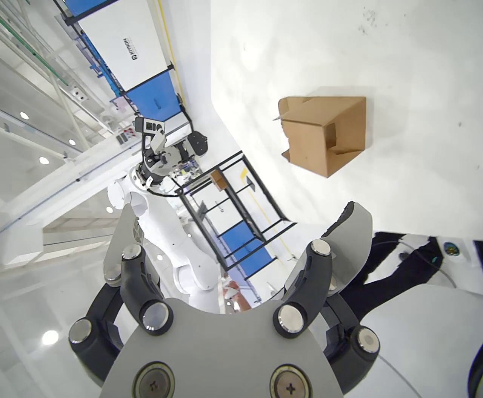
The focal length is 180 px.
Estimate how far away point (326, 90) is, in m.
0.272
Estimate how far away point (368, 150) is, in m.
0.266
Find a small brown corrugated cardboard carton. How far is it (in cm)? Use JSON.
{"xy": [324, 130], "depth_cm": 22.2}
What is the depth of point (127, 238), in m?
0.099
